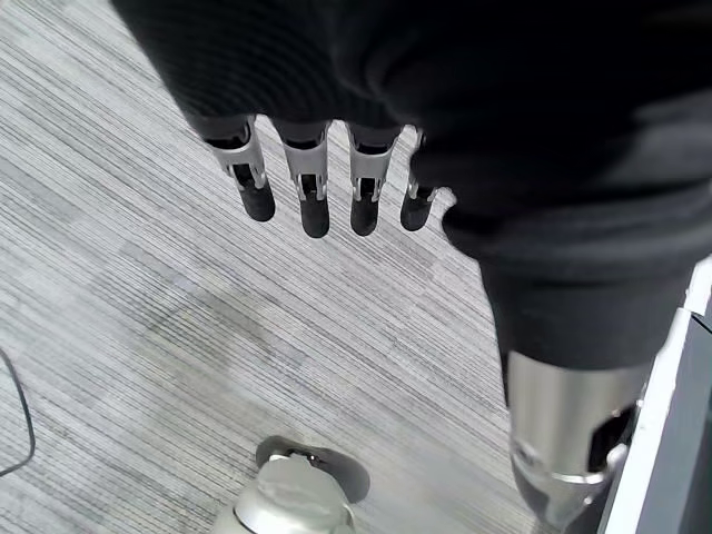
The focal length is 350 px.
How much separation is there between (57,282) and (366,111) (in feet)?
1.99

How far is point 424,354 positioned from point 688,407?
40.4cm

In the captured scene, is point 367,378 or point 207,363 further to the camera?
point 367,378

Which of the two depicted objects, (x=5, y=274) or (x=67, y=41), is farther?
(x=67, y=41)

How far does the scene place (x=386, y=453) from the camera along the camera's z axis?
56.1 cm

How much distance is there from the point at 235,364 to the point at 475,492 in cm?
44.6

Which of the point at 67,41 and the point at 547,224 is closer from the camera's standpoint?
the point at 547,224

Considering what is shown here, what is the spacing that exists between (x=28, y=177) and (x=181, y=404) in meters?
0.41

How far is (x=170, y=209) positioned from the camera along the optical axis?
55.5cm

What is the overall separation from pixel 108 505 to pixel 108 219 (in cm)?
40.3

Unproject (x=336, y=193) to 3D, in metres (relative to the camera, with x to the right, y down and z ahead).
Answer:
(-0.050, -0.171, 0.633)

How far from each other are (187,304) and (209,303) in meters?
0.03

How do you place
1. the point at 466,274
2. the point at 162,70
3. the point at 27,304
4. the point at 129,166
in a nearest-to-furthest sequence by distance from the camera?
the point at 162,70
the point at 27,304
the point at 129,166
the point at 466,274

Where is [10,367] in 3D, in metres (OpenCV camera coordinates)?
(-0.476, 0.109, 0.466)

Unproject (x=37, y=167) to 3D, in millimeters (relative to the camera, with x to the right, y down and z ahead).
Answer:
(-491, -180, 522)

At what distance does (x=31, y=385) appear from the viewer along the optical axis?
468mm

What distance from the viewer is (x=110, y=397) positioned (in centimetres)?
48.8

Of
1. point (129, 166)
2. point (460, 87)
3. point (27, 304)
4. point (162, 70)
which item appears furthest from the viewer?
point (129, 166)

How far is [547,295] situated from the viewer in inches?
2.29

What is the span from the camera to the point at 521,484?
0.09 m

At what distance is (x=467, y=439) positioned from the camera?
598 millimetres

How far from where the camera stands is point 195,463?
1.628 feet

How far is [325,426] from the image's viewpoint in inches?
21.54
